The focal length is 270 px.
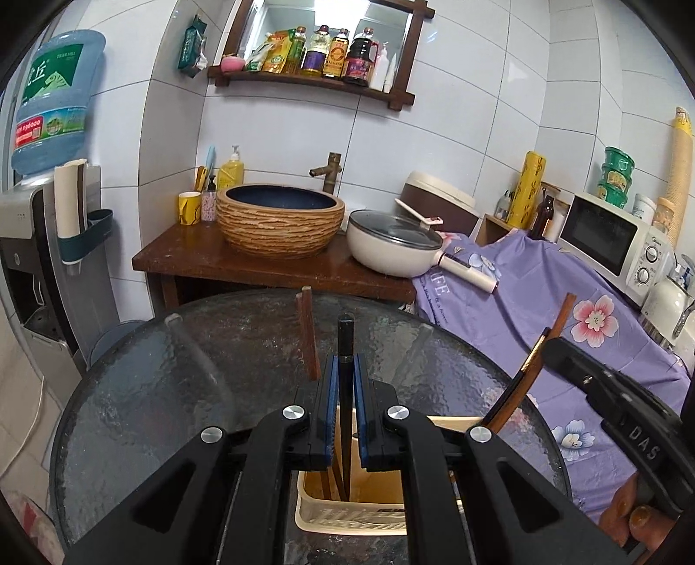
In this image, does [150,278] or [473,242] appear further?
[473,242]

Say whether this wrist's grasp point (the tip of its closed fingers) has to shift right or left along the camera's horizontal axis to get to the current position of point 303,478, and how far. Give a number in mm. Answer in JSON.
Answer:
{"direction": "left", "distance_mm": 24}

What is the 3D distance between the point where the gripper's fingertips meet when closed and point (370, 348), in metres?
0.350

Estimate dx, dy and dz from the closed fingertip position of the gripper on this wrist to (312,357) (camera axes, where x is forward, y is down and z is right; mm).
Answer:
(16, 2, -19)

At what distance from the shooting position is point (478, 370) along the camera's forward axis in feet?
1.533

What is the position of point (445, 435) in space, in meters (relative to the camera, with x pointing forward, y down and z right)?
(0.073, 0.046, 0.031)

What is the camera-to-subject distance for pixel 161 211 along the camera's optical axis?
668mm

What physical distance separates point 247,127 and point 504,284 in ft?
3.426

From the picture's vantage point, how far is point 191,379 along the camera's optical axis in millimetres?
322

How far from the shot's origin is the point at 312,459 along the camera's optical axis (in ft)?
0.218

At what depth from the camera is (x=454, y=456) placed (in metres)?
0.063

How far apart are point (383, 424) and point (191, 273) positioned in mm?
666

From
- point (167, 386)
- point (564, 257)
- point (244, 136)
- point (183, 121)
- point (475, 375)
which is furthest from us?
point (244, 136)

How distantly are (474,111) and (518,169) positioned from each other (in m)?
0.372

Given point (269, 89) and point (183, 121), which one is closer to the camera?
point (183, 121)

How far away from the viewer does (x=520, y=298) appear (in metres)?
0.712

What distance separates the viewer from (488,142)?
931mm

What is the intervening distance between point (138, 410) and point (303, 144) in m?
0.960

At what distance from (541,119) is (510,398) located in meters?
1.449

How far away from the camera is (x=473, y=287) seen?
2.259 feet

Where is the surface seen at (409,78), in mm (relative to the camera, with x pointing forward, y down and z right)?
(771, -837, 245)

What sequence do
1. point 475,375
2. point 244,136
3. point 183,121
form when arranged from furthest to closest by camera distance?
point 244,136
point 183,121
point 475,375

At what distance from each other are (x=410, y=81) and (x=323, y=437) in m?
1.149

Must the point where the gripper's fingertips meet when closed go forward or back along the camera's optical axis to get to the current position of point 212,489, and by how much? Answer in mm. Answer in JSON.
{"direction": "back", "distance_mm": 81}

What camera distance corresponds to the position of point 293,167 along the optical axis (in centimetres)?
92.2

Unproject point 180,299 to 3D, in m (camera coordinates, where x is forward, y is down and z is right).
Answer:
(0.661, 0.020, -0.478)

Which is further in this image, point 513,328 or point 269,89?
point 269,89
